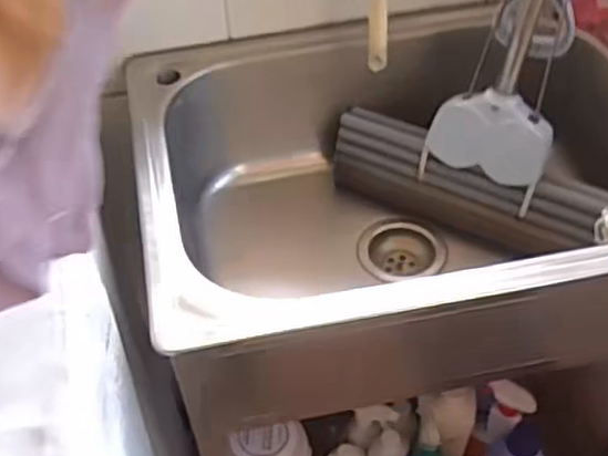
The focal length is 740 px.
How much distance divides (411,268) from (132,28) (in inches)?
17.20

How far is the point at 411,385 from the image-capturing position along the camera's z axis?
1.057 meters

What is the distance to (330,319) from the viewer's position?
670 mm

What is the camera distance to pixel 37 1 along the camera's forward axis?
234 millimetres

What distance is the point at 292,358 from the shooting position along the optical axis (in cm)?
102.1

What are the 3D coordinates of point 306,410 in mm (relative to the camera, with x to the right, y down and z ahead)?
(3, 261, 1040)

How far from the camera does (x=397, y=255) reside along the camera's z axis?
36.90 inches

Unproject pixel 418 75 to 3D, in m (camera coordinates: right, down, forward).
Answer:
(0.143, -0.190, 0.961)

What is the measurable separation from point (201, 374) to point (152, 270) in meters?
0.356

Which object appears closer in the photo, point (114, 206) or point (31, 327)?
point (31, 327)

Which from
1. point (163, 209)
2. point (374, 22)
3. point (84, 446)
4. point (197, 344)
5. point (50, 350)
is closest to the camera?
point (84, 446)

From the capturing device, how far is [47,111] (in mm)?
242

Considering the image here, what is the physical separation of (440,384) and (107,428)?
0.629 m

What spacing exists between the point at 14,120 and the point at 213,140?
26.50 inches

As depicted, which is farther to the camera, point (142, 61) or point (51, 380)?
point (142, 61)

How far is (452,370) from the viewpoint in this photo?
1.062 m

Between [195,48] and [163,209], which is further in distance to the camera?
[195,48]

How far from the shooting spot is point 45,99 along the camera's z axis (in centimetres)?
24.1

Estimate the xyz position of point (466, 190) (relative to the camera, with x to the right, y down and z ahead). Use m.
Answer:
(0.193, -0.043, 0.894)

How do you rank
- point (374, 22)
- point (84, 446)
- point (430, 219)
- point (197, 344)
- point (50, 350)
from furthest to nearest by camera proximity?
point (430, 219) → point (374, 22) → point (197, 344) → point (50, 350) → point (84, 446)

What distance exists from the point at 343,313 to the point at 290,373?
36.9 cm

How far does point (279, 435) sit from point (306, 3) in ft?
1.949

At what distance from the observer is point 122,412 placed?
61.3 cm
